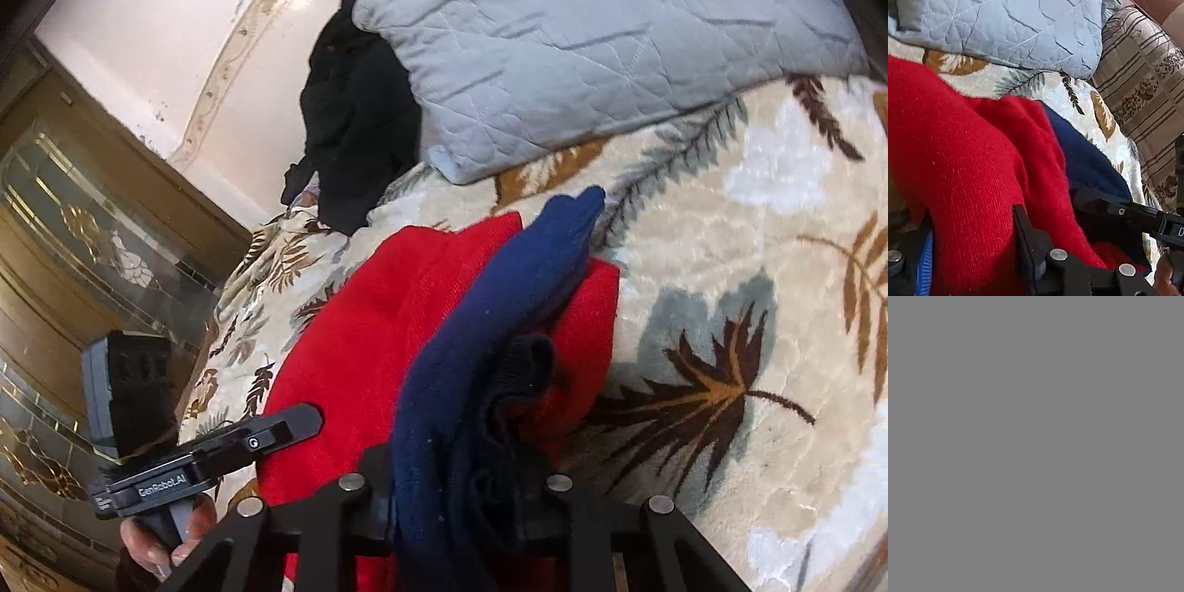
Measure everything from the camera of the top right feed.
**Question:** Can you tell how much farther the camera is from the spot at pixel (x=1036, y=96) than from the small red knit garment located at (x=958, y=163) in meters?
**Answer:** 0.333 m

**Question:** Checking: how far is the spot at pixel (x=947, y=136) from my camera right now in meters?
**Answer:** 0.114 m

**Question:** What's the range from the camera to the striped cushion located at (x=1160, y=87) in meters?
**Answer:** 0.574 m

**Question:** So is the spot at pixel (x=1046, y=67) further from the camera than 0.2 m, would you say?
**Answer:** yes

**Question:** i need the depth for the spot at pixel (x=1066, y=15)
(Unit: meters)
**Answer:** 0.469 m

